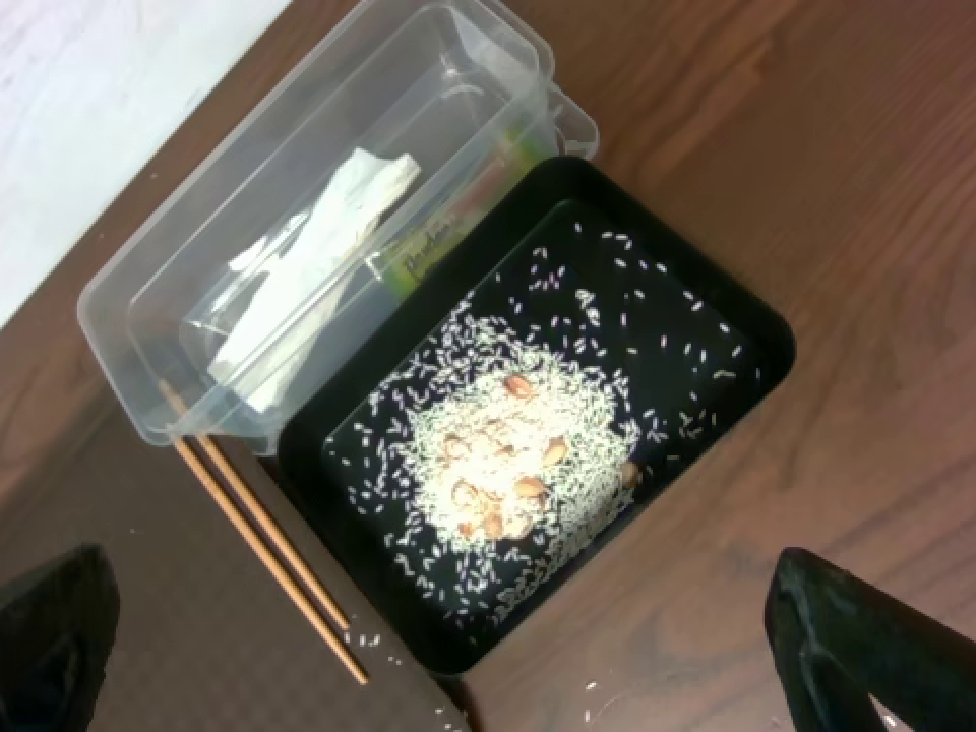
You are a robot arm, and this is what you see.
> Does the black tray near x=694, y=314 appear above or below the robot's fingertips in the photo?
above
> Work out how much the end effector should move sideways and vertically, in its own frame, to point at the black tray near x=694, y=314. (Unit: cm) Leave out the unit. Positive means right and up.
15, -6
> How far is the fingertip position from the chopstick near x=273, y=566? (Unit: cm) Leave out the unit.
39
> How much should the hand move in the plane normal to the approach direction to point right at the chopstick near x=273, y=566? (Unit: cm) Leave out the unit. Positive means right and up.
-11, -24
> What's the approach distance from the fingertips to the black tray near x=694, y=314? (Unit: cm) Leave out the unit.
29
